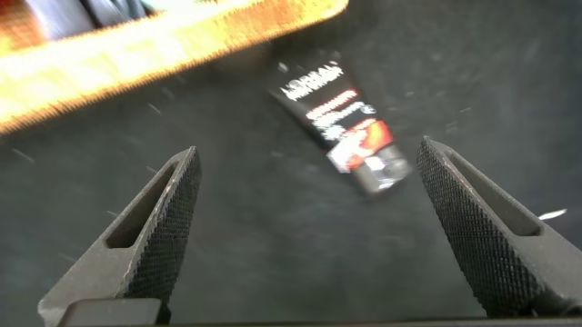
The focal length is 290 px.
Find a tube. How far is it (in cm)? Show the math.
Pixel: (318, 94)
Opposite edges: (298, 65), (399, 180)
Apparent size = sqrt((399 - 298)^2 + (180 - 65)^2) = 153 px
Actual size ≈ 13.4 cm
Distance from the camera = focal length * actual size / apparent size = 290 * 13.4 / 153 = 25.4 cm
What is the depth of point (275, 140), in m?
0.259
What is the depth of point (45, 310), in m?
0.062
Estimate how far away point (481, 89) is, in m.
0.297
